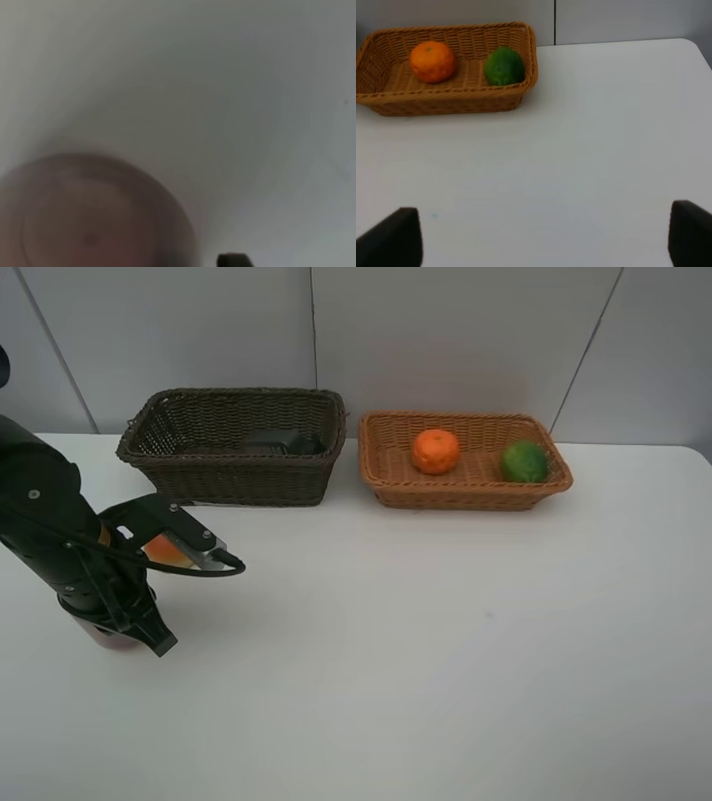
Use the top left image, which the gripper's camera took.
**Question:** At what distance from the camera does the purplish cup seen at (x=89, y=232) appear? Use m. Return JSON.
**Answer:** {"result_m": 0.157}

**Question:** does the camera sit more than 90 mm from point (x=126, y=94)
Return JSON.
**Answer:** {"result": true}

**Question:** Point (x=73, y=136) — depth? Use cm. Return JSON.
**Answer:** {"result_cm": 15.1}

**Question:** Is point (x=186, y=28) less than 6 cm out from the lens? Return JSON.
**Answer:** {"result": false}

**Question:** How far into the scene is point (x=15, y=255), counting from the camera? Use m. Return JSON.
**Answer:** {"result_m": 0.164}

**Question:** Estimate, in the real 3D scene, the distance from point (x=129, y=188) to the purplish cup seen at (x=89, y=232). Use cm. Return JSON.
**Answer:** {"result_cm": 2.2}

